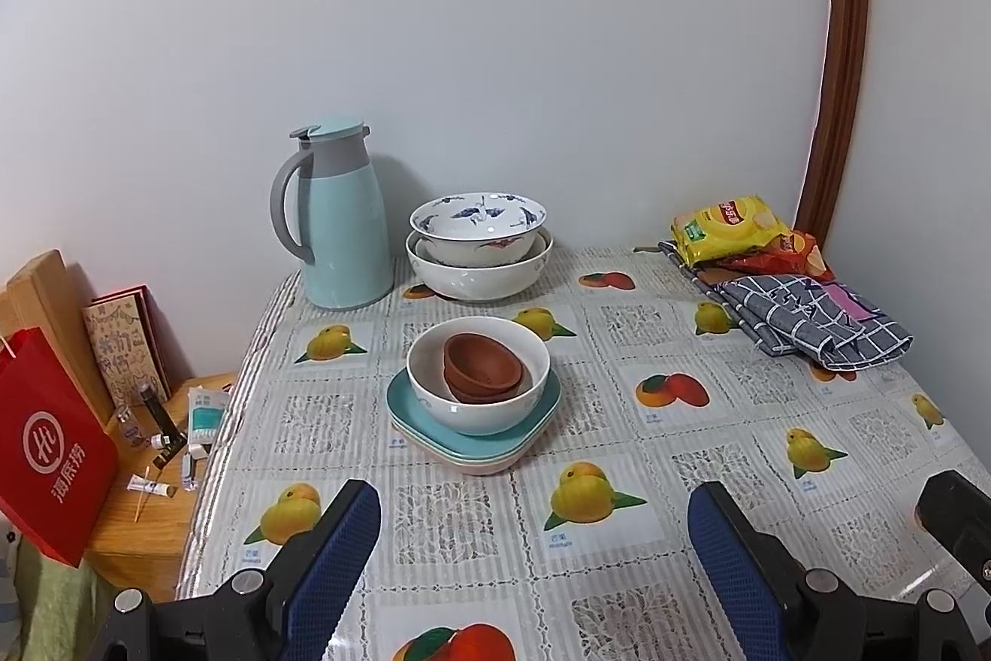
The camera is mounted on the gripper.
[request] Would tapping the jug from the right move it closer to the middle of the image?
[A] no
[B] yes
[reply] A
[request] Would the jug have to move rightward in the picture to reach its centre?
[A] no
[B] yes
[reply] B
